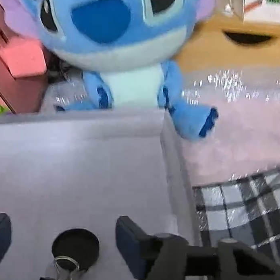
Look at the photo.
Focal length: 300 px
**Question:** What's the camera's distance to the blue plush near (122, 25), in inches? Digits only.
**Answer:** 8.6

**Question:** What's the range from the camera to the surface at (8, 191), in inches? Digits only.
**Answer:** 9.1

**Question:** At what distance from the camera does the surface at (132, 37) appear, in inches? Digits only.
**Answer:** 8.9

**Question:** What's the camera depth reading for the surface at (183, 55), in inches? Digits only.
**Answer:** 13.7

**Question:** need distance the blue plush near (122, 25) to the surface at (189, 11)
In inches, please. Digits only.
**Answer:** 2.4

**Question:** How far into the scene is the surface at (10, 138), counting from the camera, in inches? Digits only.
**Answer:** 10.7

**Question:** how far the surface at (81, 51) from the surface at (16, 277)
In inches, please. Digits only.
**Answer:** 7.2

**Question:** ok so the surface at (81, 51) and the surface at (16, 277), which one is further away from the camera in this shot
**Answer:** surface at (81, 51)

